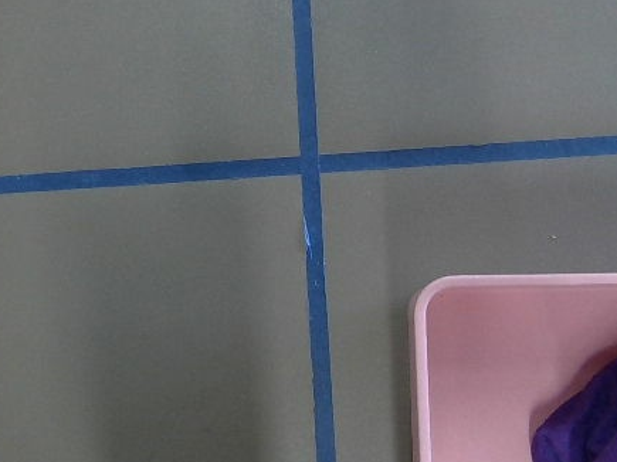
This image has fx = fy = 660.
The spot at pixel (256, 226) appears at a camera distance of 356 millimeters.
The segment joining the spot at pixel (107, 457) and the spot at pixel (256, 226) has a length of 148 millimeters.
The spot at pixel (107, 457) appears at a camera distance of 355 millimeters.
The distance from the camera to the spot at pixel (312, 376) is 353 millimeters.
From where the picture was taken, the spot at pixel (243, 447) is about 353 millimeters away.
The spot at pixel (129, 58) is at a depth of 361 millimeters.
